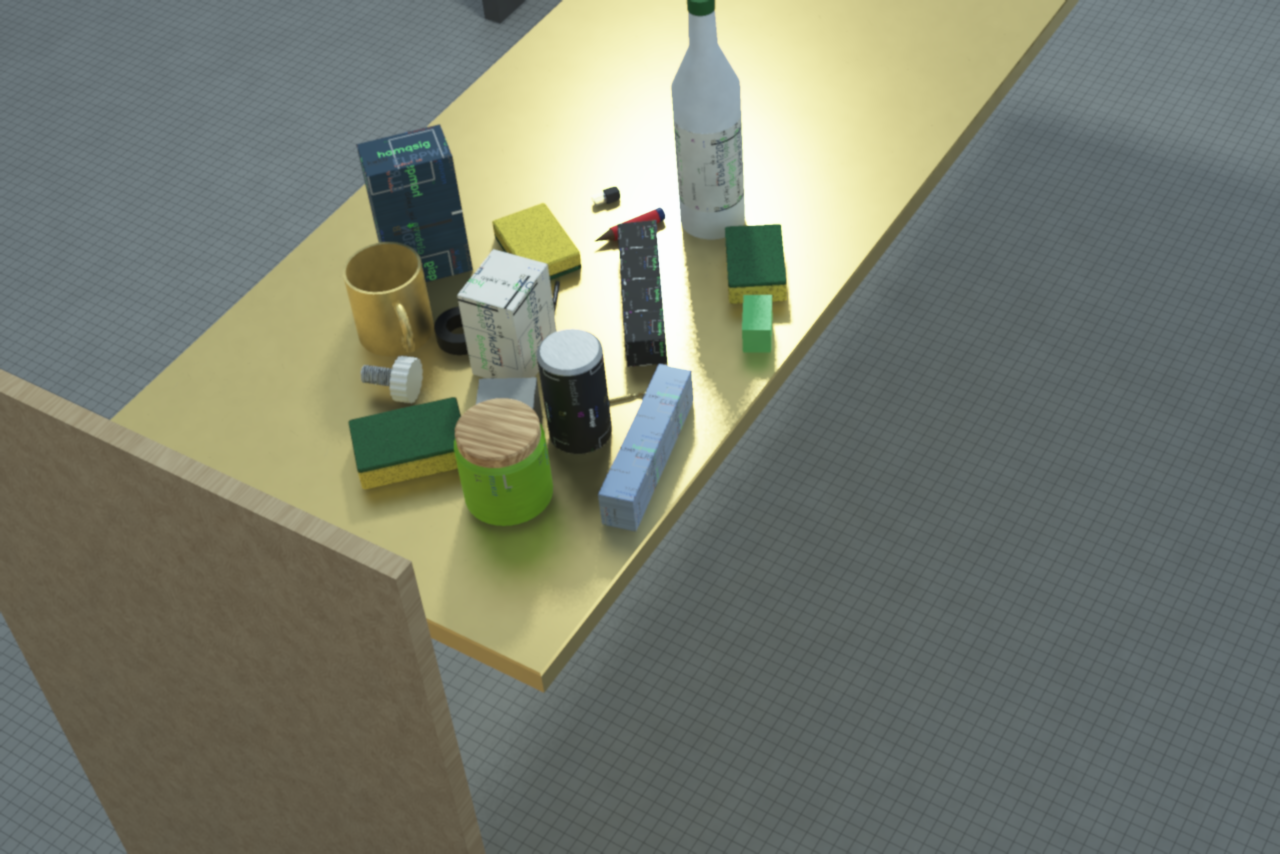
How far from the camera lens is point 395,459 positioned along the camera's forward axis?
1848mm

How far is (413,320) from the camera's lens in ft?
6.48

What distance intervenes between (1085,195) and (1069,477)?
710 millimetres

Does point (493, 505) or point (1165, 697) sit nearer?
point (493, 505)

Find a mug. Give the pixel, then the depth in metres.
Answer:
(390, 311), 1.952 metres

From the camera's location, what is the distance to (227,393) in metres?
1.98

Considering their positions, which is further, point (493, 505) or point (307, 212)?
point (307, 212)

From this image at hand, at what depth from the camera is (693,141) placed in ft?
6.55

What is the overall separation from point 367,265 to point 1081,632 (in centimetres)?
129.4

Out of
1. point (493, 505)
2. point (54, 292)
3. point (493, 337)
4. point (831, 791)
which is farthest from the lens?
point (54, 292)

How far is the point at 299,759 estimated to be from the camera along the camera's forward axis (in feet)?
5.72

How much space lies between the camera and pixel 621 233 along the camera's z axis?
2.06 meters

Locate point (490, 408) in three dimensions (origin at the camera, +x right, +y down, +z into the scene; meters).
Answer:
(-0.146, -0.018, 1.793)

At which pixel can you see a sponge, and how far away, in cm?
(755,262), 201.7 cm

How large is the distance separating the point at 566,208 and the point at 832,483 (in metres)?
0.97

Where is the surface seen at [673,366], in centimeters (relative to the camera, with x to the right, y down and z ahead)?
(3.6, -6.4, 195.7)

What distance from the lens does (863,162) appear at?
7.122ft

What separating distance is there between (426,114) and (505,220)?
170.1 cm

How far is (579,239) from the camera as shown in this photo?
2.11 meters
